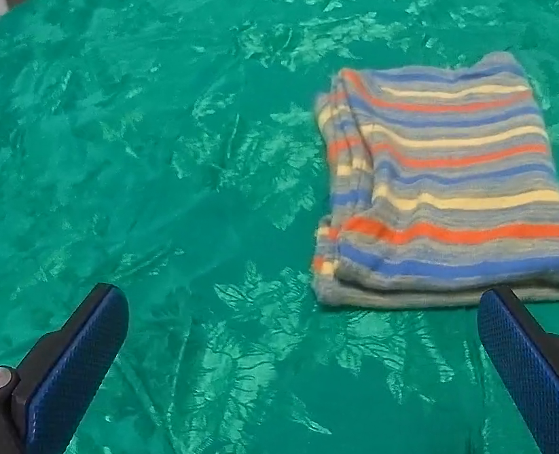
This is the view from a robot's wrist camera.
depth from camera for the green bedspread @ (102, 125)
I need it in cm. Roughly is fine. Return JSON.
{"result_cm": 35}

Tell me the distance from the viewpoint to the point at (290, 396). I need it in cm. Roughly is fine. Return JSON.
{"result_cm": 19}

Estimate how far from the lens the point at (434, 400) is. I need it in cm. Roughly is fine. Return JSON.
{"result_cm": 18}

Which sits further from the lens, the point at (155, 245) or the point at (513, 274)? Return JSON.
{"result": "point at (155, 245)"}

From this vantage point, how far off is the point at (227, 101)? I need it in cm. Roughly is fine. Return JSON.
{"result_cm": 35}

